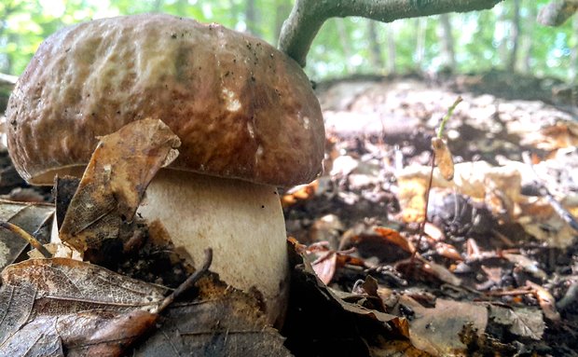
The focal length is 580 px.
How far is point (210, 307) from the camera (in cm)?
19.5
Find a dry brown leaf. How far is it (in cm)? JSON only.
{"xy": [116, 182], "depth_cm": 19.8}
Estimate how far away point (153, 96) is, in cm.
20.5
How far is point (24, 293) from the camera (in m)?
0.192
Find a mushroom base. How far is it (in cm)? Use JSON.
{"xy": [226, 229], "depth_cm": 23.3}
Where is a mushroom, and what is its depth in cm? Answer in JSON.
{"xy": [208, 115], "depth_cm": 20.9}
